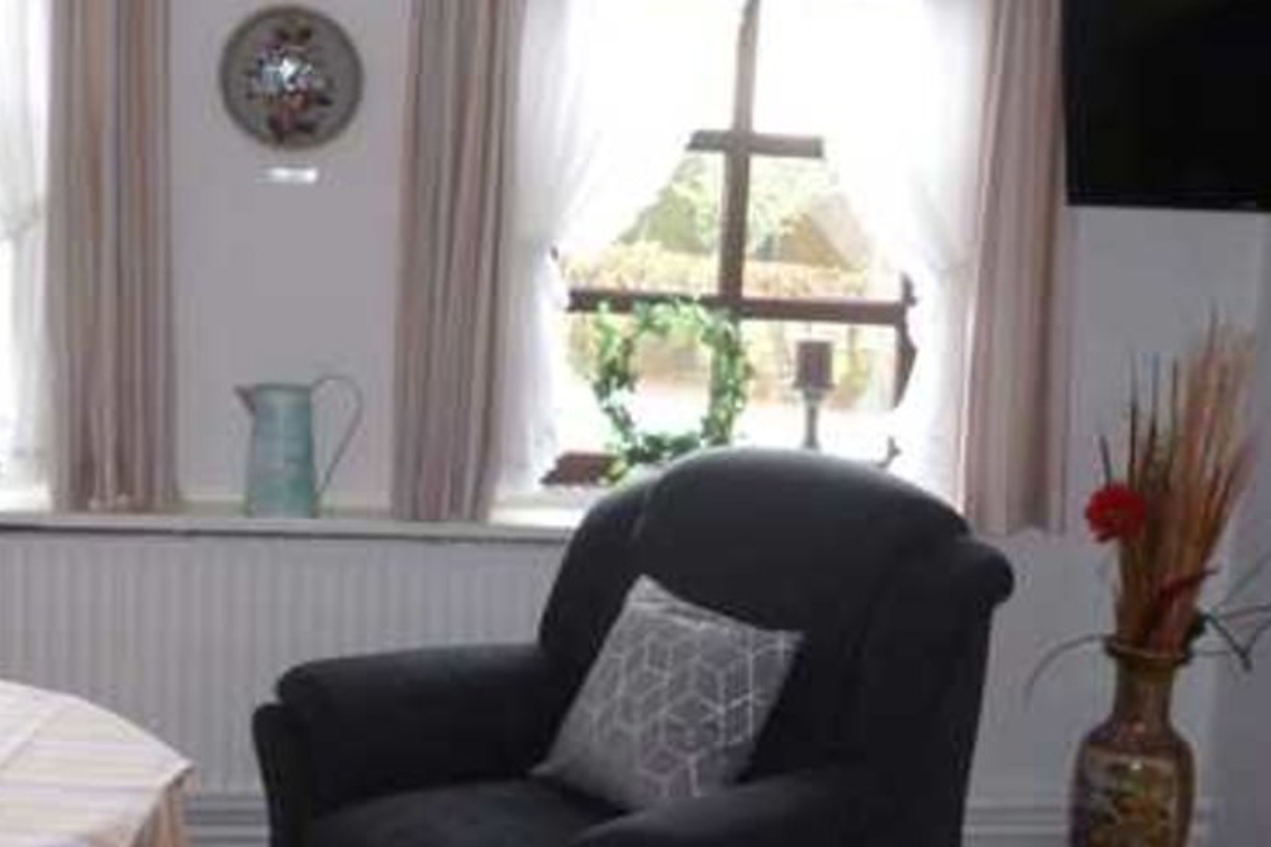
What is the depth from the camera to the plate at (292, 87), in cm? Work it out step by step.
Edges: (289, 3), (289, 153)
Actual span across the line of sight: about 28.0 cm
Span in the image = 153 - 3 = 150 px
Focal length: about 1800 px
Distance from the camera = focal length * actual span / span in the image = 1800 * 28.0 / 150 = 336.0 cm
